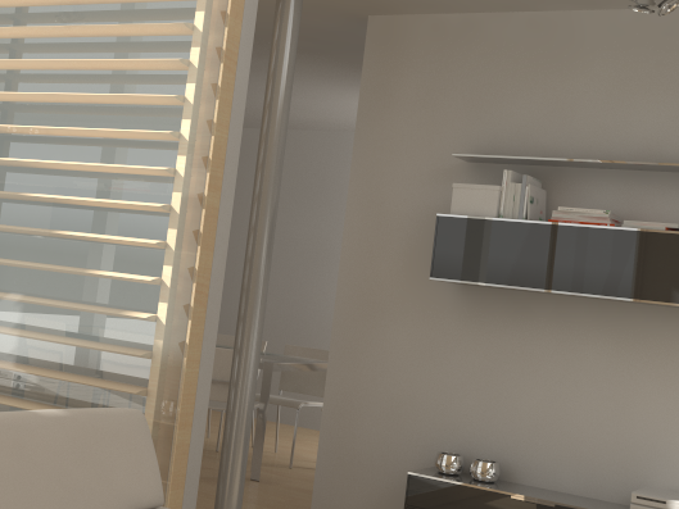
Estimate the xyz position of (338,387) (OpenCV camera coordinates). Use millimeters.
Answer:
(-8, 680, 5840)

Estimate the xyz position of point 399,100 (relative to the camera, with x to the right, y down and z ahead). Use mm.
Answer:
(307, -788, 5810)

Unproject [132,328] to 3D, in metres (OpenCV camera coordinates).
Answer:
(-0.80, 0.29, 4.40)

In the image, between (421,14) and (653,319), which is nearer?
(653,319)

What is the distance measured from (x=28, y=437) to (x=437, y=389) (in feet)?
10.0

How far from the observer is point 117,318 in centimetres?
431

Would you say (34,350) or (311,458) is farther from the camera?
(311,458)

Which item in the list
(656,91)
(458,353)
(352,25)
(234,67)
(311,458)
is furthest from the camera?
(311,458)

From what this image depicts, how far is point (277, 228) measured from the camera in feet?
34.7

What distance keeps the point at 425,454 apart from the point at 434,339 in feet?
1.84

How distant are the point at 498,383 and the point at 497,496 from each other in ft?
1.91

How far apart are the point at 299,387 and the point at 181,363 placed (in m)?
3.76

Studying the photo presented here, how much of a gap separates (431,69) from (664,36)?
1.14 meters

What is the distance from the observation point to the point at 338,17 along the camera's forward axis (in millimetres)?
6052

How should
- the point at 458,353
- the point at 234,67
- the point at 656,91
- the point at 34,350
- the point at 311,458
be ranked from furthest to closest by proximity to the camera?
the point at 311,458
the point at 458,353
the point at 656,91
the point at 234,67
the point at 34,350

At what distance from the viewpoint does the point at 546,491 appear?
5206 millimetres

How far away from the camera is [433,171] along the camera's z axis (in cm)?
569

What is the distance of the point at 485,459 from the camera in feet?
17.6

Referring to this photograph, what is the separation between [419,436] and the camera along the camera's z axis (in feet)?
18.4

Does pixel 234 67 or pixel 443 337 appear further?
pixel 443 337

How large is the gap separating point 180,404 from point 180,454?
0.70ft

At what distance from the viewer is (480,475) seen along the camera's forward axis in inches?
206

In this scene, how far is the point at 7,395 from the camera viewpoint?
3844mm
